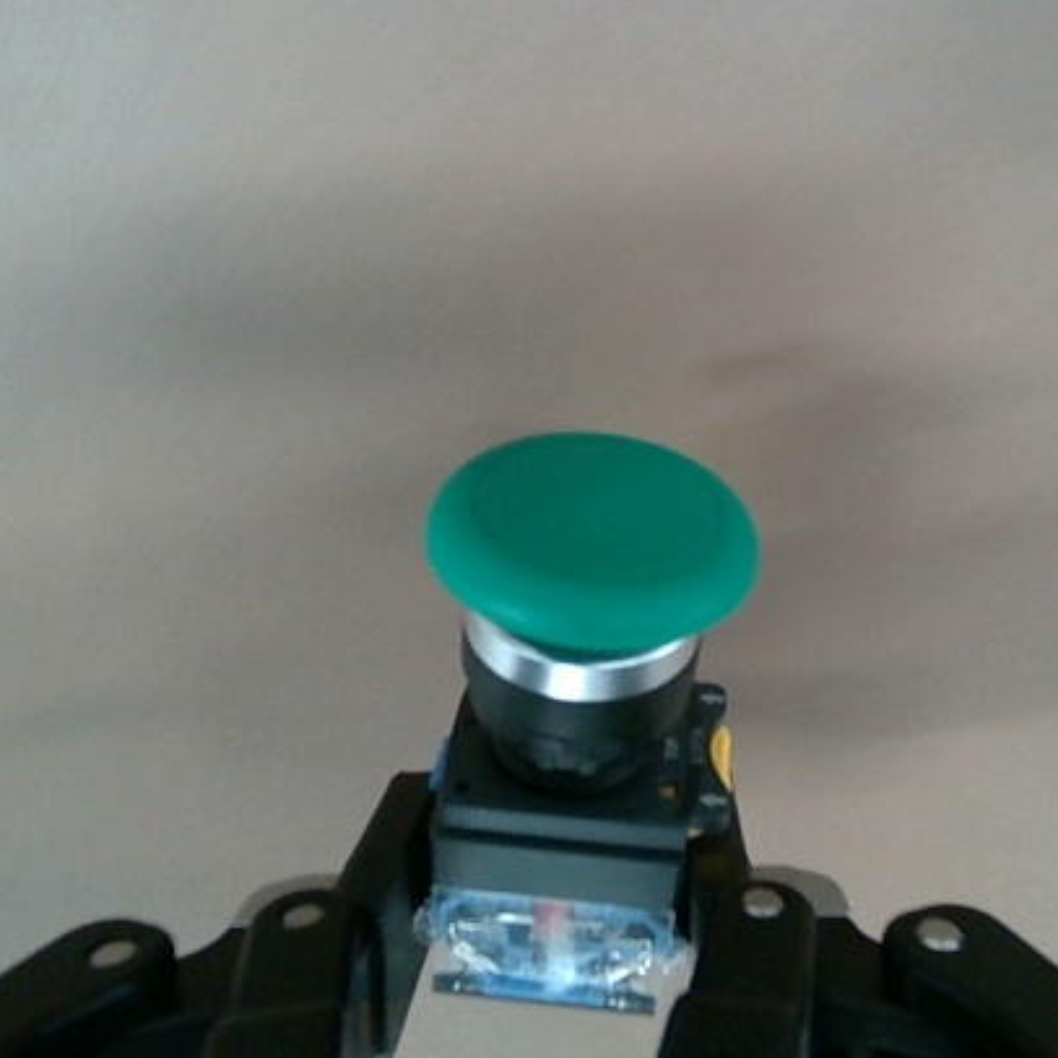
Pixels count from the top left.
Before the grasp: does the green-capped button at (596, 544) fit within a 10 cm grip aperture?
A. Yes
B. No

A.

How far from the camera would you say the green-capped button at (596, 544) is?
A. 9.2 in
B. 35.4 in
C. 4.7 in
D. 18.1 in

C.

